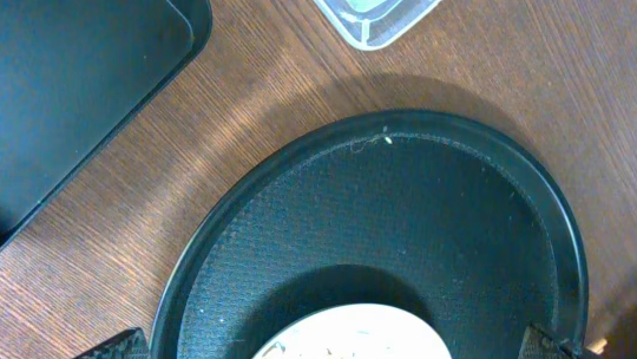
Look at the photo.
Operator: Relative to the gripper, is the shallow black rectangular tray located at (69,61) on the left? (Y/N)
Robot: Y
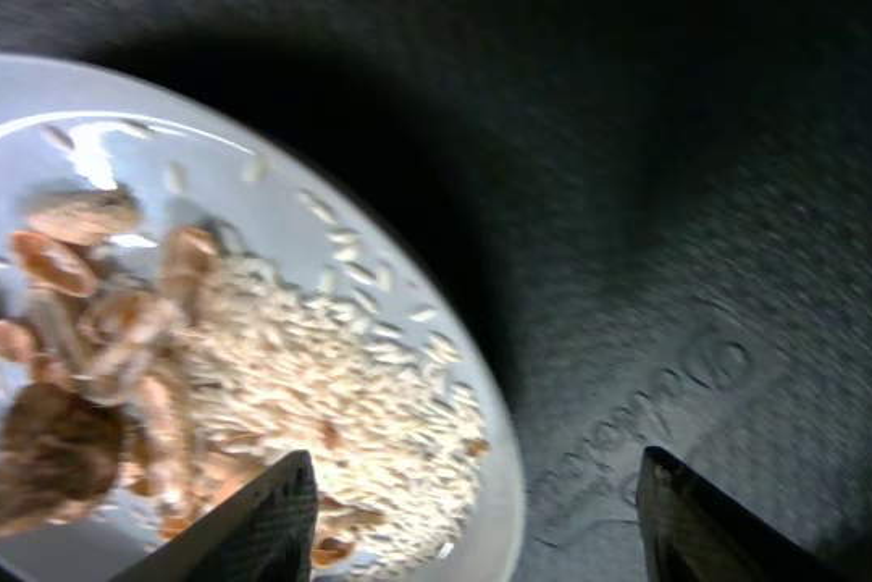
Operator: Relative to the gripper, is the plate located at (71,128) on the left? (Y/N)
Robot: Y
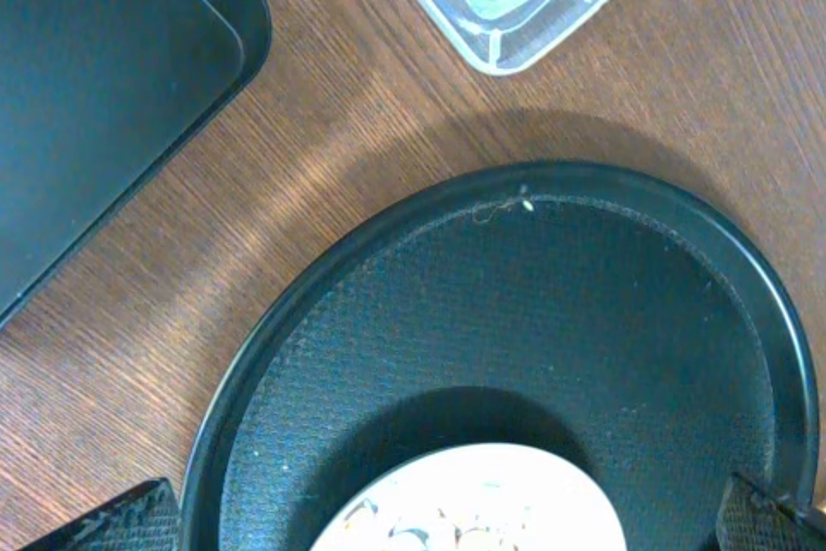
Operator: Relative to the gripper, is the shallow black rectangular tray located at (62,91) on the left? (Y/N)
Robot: Y
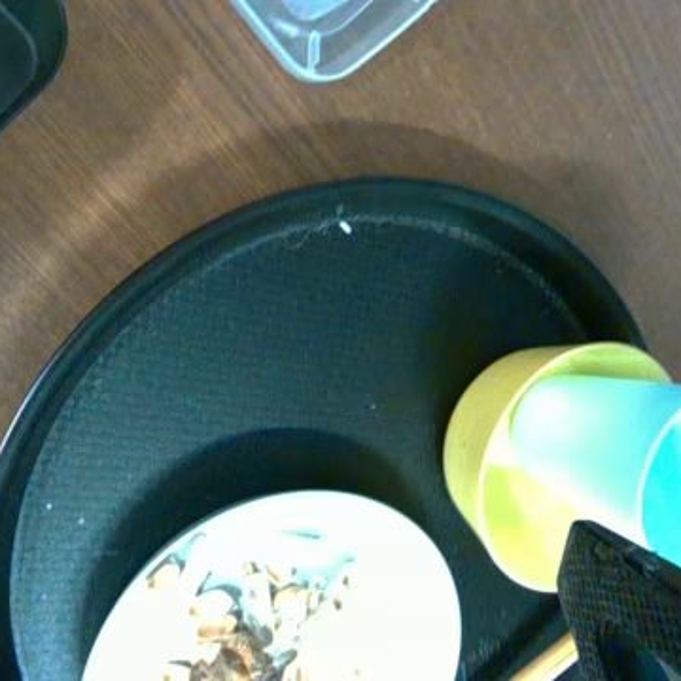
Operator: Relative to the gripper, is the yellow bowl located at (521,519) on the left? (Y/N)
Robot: N
